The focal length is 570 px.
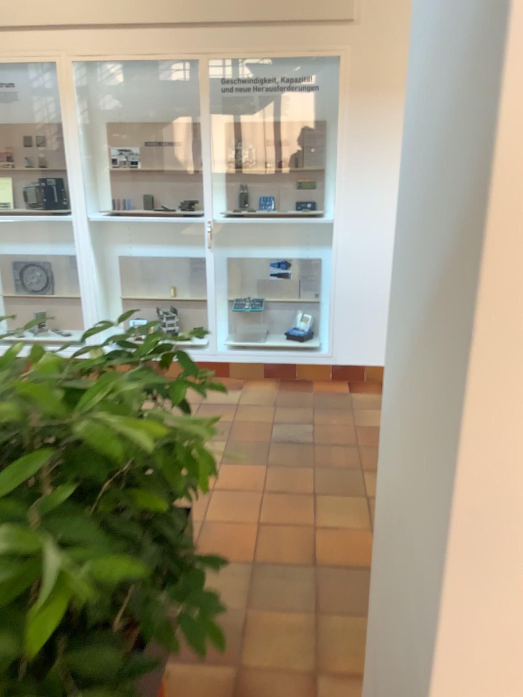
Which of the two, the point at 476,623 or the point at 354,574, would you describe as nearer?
the point at 476,623

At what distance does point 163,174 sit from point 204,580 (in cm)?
299

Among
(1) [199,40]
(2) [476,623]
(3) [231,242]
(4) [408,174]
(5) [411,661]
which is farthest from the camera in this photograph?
(3) [231,242]

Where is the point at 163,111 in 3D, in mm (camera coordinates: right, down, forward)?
(-684, -1617, 4051)

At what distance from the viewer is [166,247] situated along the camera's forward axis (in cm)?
436

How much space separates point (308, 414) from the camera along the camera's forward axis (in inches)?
143

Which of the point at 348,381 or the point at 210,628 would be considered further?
the point at 348,381

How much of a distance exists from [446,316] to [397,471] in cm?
41

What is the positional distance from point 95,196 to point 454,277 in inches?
158

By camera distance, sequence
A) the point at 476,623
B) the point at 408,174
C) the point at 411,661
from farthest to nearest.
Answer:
the point at 408,174 → the point at 411,661 → the point at 476,623

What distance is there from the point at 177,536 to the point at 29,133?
3.79 metres

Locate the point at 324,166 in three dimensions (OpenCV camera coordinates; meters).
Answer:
(0.44, -1.21, 3.96)

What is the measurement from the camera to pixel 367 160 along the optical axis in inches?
145

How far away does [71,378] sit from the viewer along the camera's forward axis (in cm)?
119

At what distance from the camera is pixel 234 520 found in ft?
8.43

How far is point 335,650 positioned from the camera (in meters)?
1.87

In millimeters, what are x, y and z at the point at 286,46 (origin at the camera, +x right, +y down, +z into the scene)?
(157, -1803, 3514)

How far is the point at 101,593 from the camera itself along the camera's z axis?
2.81 feet

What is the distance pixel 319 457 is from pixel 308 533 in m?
0.66

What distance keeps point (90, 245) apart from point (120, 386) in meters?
3.52

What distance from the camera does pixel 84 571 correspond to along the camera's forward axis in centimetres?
74

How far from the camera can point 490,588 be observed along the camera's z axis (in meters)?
0.67
